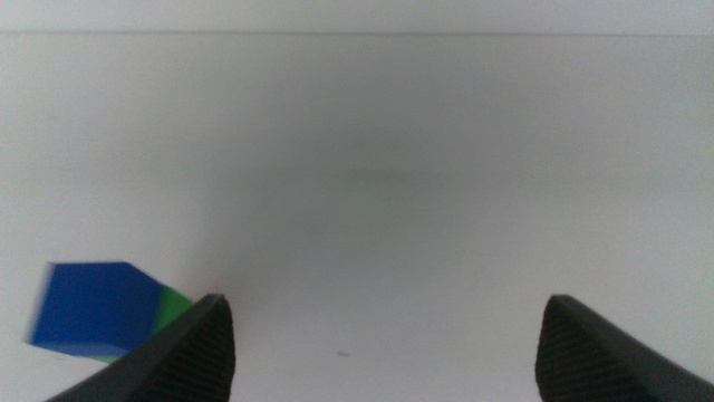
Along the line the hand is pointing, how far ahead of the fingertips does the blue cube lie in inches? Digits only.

6.5

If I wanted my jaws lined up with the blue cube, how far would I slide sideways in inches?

left by 6.5

